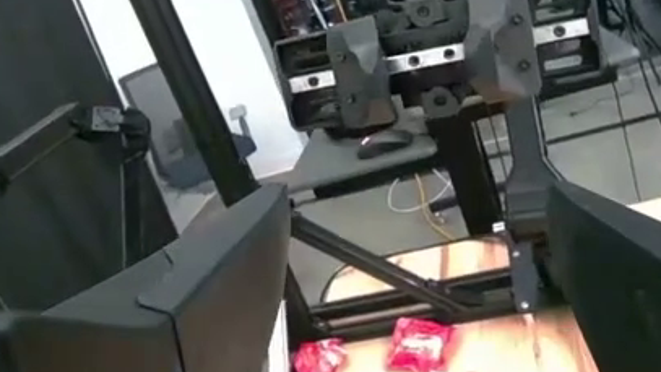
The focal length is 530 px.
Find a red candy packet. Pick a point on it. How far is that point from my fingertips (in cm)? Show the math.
Where the fingertips would meet: pixel (426, 202), depth ~ 10.9 cm
Red candy packet: pixel (418, 356), depth ~ 64.3 cm
Forward = object depth - fingertip depth = 64.3 - 10.9 = 53.4 cm
Right of the fingertips ~ 4.2 cm
Down from the fingertips ~ 28.0 cm
Distance = sqrt(forward**2 + right**2 + down**2) = sqrt(53.4**2 + 4.2**2 + 28.0**2) = 60.4 cm
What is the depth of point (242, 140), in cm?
320.2
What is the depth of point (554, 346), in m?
0.60
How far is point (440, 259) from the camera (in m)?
0.83
